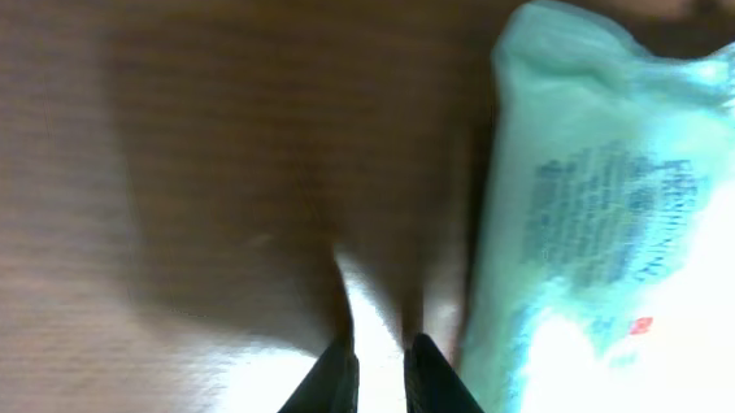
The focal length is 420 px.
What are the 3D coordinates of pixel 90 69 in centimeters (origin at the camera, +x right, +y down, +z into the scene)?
(-4.5, -2.2, 6.9)

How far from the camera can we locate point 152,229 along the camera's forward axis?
8.1 centimetres

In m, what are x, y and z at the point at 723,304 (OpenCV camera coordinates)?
(0.081, 0.022, 0.092)

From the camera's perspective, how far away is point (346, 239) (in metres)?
0.087

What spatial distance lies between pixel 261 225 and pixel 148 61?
0.034 meters

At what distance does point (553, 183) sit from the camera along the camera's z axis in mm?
76

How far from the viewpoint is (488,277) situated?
0.086m

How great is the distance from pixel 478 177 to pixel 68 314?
0.287 ft

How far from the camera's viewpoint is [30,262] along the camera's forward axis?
0.263ft

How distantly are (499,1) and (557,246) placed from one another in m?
0.045

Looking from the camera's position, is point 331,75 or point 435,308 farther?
point 435,308

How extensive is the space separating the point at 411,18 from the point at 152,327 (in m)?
0.080

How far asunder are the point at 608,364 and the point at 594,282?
0.076 feet

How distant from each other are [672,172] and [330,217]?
6.5cm

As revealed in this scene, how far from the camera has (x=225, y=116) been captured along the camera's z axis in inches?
2.94

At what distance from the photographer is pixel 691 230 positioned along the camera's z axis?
0.263 feet

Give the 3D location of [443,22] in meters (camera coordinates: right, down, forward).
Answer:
(0.013, -0.032, 0.073)

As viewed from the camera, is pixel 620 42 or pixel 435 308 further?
pixel 435 308

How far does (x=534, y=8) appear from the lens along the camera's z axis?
0.074 meters

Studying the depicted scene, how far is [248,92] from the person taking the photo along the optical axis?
7.4cm
